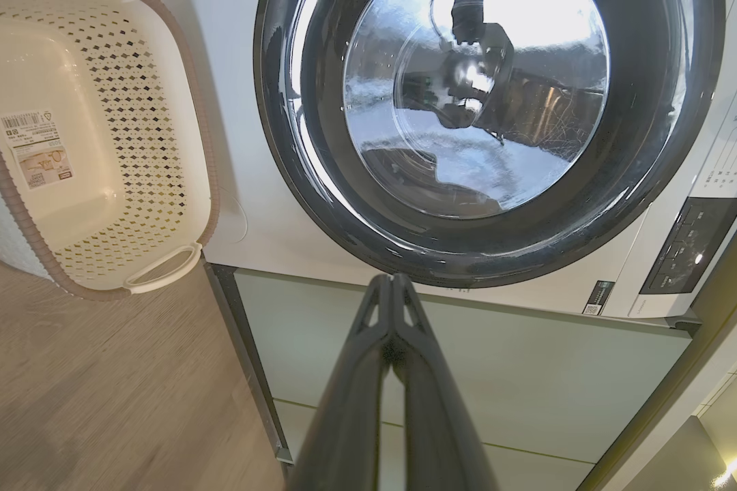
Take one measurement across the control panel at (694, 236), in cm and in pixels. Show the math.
Real size ≈ 14.7 cm
Edge pixels: (662, 294), (716, 198)
Size in pixels = √((716 - 662)² + (294 - 198)²) = 110 px
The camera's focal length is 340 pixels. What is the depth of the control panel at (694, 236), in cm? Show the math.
Distance = focal length · real size / size in pixels = 340 · 14.7 / 110 = 45.4 cm
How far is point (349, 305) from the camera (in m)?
0.603
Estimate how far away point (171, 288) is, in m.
0.582
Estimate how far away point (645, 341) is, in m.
0.508
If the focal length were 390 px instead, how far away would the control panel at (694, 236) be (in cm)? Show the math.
Distance = focal length · real size / size in pixels = 390 · 14.7 / 110 = 52.1 cm
